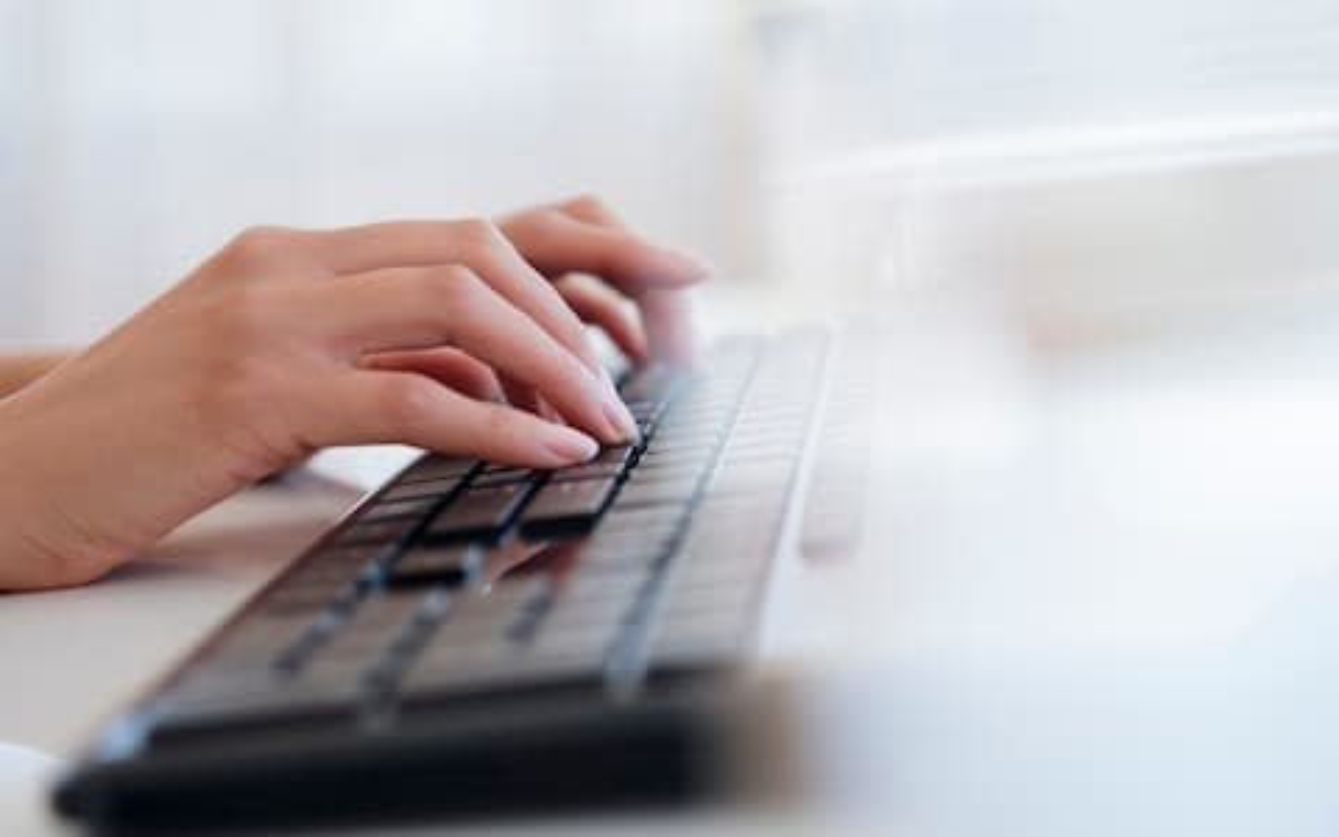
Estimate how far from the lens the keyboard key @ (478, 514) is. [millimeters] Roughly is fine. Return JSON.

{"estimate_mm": 468}

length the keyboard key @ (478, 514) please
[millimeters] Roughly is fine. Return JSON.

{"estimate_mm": 21}

